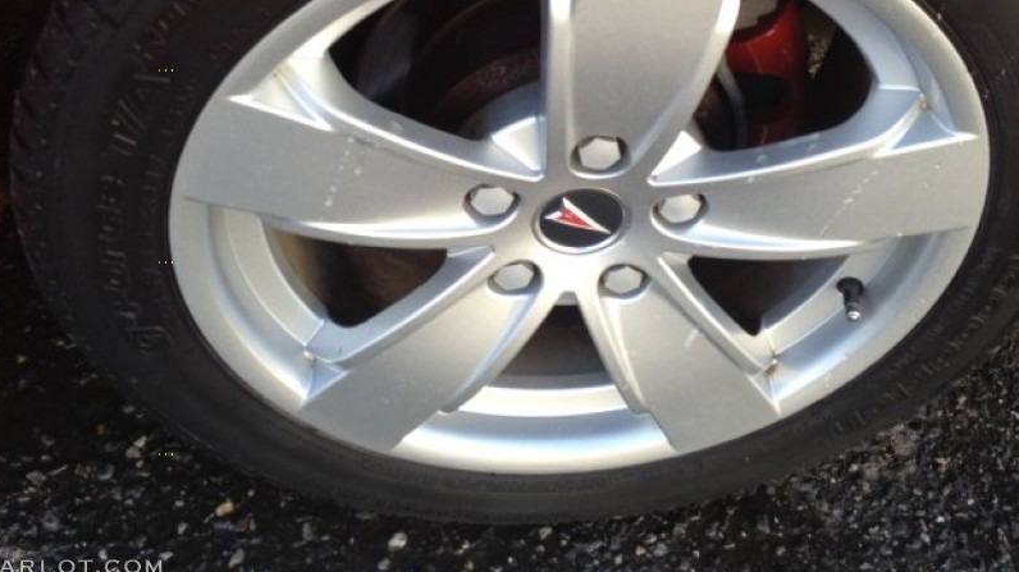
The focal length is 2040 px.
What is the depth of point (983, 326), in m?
1.32
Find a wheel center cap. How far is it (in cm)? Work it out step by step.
Pixel: (580, 220)
Opposite edges: (537, 228), (625, 213)
Span in pixels = √((625 − 537)² + (228 − 213)²) = 89 px
Physical span ≈ 5.5 cm
Distance from the camera = focal length × physical span / span in pixels = 2040 × 5.5 / 89 = 126.1 cm
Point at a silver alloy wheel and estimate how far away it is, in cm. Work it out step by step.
Pixel: (621, 191)
Opposite edges: (176, 270), (988, 146)
Span in pixels = √((988 − 176)² + (270 − 146)²) = 821 px
Physical span ≈ 49.6 cm
Distance from the camera = focal length × physical span / span in pixels = 2040 × 49.6 / 821 = 123.2 cm
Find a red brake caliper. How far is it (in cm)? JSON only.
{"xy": [776, 67], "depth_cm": 130.8}
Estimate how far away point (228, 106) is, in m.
1.14
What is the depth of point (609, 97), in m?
1.16
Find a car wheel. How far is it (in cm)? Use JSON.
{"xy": [571, 118], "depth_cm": 117.4}
